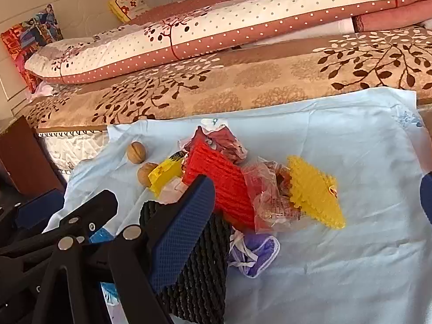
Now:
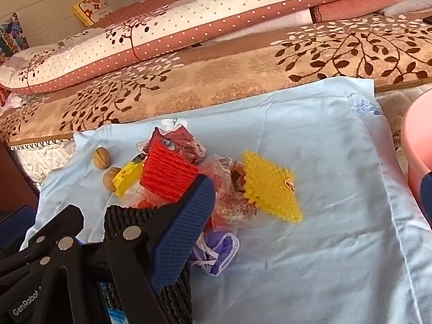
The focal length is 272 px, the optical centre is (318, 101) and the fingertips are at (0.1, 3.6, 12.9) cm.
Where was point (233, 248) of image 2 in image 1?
[274, 251]
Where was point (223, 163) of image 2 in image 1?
[268, 166]
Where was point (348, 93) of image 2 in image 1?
[391, 104]
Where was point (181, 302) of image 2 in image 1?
[215, 302]
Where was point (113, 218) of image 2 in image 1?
[150, 213]
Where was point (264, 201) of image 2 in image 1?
[311, 206]
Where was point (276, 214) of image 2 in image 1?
[320, 219]
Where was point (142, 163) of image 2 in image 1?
[182, 161]
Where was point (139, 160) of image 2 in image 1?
[178, 158]
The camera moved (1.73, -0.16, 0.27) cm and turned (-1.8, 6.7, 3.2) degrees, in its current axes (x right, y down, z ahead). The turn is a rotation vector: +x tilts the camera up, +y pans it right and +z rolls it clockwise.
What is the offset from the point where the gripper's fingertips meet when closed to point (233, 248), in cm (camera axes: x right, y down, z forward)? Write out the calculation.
Same point in image 1: (274, 251)
Lens distortion: too large to triangulate
Estimated depth ~ 18.6 cm
Right of the camera ~ -6.8 cm
Down from the camera ~ 11.7 cm
From the fingertips = (right, down, depth) - fingertips = (-6.8, 11.7, 18.6) - (0.1, 3.6, 12.9) = (-6.9, 8.1, 5.7) cm
Is that point where the fingertips would close? no
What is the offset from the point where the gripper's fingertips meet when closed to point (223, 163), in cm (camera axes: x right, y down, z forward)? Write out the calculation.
Same point in image 1: (268, 166)
Lens distortion: too large to triangulate
Estimated depth ~ 24.0 cm
Right of the camera ~ -9.0 cm
Down from the camera ~ 5.8 cm
From the fingertips = (right, down, depth) - fingertips = (-9.0, 5.8, 24.0) - (0.1, 3.6, 12.9) = (-9.1, 2.2, 11.1) cm
Is that point where the fingertips would close? no
